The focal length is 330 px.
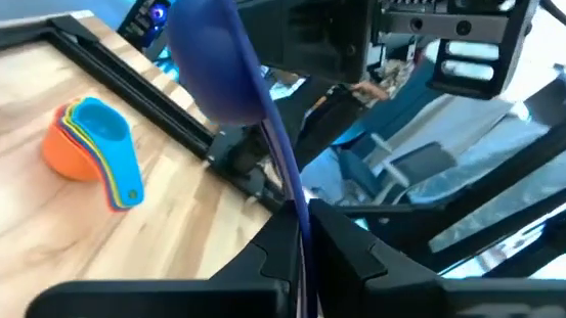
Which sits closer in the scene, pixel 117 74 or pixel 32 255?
pixel 32 255

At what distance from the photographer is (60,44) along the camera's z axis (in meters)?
0.504

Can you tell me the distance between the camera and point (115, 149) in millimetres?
348

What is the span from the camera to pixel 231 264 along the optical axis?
0.211ft

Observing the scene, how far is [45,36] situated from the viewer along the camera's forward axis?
0.491 metres

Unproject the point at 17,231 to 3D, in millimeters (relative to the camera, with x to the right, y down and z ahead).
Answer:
(-248, 68, 298)

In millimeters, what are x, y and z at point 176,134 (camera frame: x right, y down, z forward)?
(-187, -43, 574)

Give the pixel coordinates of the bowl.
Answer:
(214, 56)

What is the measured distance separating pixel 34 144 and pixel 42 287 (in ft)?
0.565

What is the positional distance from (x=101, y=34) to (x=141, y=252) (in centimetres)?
46.2

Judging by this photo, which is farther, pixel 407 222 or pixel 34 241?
pixel 407 222

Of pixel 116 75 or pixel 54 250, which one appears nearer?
pixel 54 250

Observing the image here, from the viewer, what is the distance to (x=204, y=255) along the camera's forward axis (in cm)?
44.8

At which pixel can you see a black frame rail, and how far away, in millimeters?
(156, 91), 597 millimeters

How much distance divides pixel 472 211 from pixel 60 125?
688mm

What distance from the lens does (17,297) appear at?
0.266m

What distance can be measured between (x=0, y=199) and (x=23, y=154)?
0.218ft

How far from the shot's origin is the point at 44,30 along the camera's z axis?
0.484m

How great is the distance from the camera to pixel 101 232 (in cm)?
36.2
